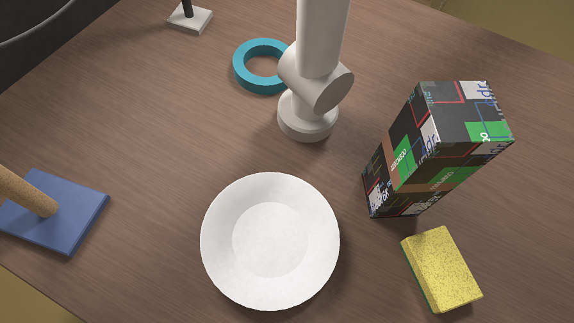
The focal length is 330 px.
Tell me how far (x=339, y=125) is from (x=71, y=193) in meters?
0.409

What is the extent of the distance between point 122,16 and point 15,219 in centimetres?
41.3

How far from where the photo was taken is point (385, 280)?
0.442 m

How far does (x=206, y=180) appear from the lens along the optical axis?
1.610ft

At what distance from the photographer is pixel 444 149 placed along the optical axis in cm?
30.5

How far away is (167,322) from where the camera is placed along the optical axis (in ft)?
1.312

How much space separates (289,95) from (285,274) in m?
0.274

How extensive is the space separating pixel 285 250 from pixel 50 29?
0.540 m

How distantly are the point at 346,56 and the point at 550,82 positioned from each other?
0.398 metres

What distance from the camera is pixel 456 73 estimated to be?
631mm

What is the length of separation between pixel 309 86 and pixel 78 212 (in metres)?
0.349

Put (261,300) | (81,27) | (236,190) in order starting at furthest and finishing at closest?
1. (81,27)
2. (236,190)
3. (261,300)

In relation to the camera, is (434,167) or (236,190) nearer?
(434,167)

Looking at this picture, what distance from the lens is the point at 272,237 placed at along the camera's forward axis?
0.454 meters

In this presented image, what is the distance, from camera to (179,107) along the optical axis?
1.798ft

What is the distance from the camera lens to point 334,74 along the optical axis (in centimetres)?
42.1

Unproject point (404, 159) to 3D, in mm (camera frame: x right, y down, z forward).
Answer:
(130, -2, 364)

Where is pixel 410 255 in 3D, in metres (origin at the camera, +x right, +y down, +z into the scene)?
(0.165, 0.125, 0.439)

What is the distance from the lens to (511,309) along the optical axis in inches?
17.15

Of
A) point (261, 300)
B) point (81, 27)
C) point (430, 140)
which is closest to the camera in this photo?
point (430, 140)

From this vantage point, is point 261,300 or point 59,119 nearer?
point 261,300

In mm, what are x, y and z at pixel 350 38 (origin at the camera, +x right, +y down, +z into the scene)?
(127, -245, 656)

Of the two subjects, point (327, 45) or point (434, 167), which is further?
point (327, 45)
